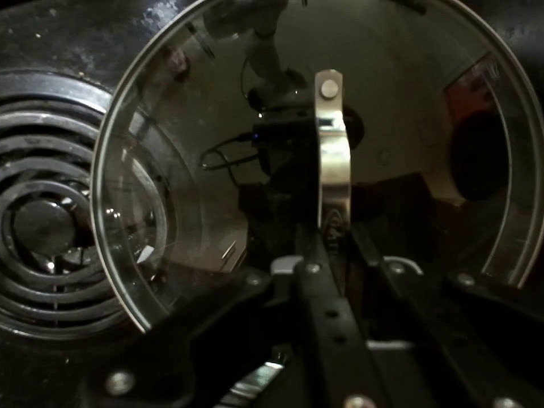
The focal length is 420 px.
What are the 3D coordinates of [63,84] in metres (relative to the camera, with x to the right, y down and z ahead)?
(-0.116, -0.066, 0.225)

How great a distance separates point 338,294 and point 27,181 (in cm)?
20.4

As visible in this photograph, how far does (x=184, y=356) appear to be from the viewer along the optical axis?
8.9 centimetres

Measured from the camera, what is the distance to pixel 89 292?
263 mm

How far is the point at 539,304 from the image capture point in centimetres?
11.3

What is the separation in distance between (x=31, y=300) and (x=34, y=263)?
2.8 centimetres

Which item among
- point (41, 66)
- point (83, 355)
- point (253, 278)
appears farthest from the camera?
point (83, 355)

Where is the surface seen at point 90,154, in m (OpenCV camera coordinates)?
(-0.104, -0.028, 0.234)

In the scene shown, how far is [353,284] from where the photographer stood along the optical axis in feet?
0.501

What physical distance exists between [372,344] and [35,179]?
214 mm

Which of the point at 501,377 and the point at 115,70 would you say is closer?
the point at 501,377

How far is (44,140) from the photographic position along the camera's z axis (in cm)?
22.7

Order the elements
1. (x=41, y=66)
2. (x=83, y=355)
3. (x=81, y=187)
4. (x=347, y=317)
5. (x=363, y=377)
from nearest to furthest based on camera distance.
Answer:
(x=363, y=377), (x=347, y=317), (x=41, y=66), (x=81, y=187), (x=83, y=355)

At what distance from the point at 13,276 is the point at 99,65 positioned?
0.460 ft

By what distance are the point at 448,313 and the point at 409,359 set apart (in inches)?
0.62

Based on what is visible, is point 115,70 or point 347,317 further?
point 115,70

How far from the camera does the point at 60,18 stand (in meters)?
0.216

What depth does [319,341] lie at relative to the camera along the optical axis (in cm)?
8.8

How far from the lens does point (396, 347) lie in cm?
9.8

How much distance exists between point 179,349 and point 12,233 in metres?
0.203

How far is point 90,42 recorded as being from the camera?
8.74 inches

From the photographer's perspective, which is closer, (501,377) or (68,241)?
(501,377)

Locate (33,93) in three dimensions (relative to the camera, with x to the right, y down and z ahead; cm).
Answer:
(-13.2, -6.1, 22.4)
